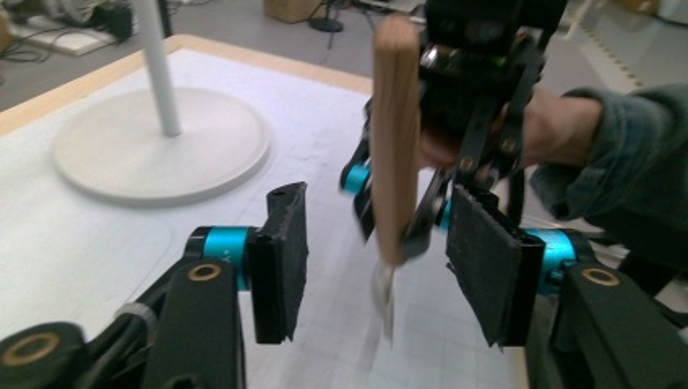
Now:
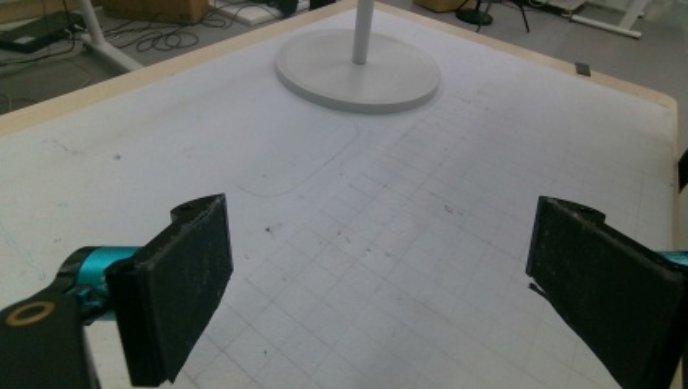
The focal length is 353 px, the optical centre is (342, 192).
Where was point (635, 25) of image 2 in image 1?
hidden
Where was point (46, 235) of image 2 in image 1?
out of view
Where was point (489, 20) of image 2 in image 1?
[339, 27]
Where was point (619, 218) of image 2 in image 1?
hidden
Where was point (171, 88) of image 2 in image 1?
out of view
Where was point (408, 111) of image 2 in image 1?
[236, 188]
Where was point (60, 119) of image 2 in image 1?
out of view
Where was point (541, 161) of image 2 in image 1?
hidden
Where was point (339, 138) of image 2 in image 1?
[148, 252]
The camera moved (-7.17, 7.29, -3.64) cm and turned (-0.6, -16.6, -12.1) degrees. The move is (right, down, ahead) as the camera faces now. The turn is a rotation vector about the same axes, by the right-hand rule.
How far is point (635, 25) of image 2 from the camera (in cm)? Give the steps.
Same point in image 1: hidden, so can't triangulate
Depth by eye ≈ 297.3 cm
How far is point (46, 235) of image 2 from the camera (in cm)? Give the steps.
Same point in image 1: out of view, so can't triangulate
Depth by eye ≈ 23.6 cm
